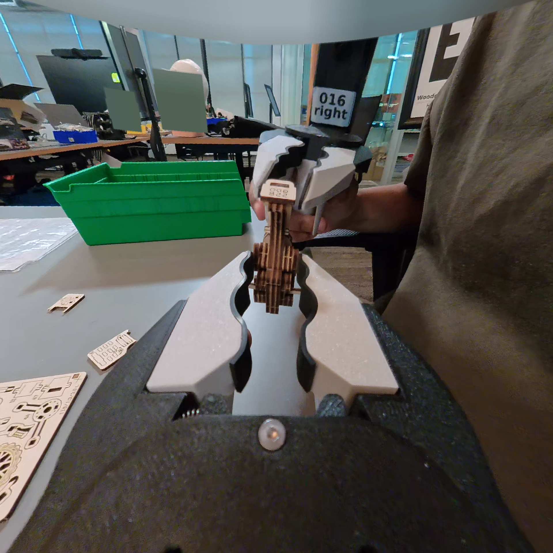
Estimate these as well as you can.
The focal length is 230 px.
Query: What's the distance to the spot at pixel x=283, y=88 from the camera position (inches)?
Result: 191.7 inches
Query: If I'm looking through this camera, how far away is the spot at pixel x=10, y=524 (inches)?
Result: 4.9 inches
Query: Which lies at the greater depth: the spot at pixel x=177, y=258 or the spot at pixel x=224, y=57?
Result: the spot at pixel x=224, y=57
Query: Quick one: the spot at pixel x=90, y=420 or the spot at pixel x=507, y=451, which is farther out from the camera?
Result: the spot at pixel x=507, y=451
